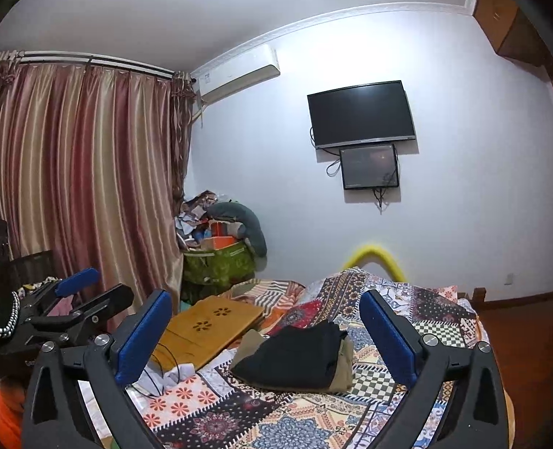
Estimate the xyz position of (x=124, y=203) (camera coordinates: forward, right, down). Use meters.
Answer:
(1.534, -1.239, -0.187)

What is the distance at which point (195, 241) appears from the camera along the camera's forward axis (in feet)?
6.251

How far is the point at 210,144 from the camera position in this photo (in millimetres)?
2154

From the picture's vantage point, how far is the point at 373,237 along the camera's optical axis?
61.68 inches

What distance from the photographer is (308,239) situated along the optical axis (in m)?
1.818

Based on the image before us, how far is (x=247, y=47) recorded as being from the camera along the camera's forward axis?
1.696 metres

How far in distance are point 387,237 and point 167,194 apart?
6.297 feet

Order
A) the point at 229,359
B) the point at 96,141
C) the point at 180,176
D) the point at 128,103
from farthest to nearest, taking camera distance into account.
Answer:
the point at 180,176 → the point at 128,103 → the point at 96,141 → the point at 229,359

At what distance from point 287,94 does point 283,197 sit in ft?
2.963

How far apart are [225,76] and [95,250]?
1886 mm

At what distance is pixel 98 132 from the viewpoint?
1.291 metres

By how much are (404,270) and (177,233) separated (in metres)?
1.928

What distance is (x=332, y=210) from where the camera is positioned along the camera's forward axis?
66.43 inches

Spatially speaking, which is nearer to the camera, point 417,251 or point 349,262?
point 417,251

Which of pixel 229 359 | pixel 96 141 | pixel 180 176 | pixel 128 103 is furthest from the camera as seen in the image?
pixel 180 176

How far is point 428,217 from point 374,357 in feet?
4.198

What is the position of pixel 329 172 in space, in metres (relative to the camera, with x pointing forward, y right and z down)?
(1.655, 0.404, -0.396)

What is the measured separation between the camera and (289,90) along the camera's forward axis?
1.670 metres

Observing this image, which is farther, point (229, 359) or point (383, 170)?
point (383, 170)

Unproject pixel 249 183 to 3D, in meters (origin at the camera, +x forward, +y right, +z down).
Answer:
(1.996, -0.241, -0.367)

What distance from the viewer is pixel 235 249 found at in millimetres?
1833

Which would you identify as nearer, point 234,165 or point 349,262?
point 349,262

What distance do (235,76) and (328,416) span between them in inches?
90.12
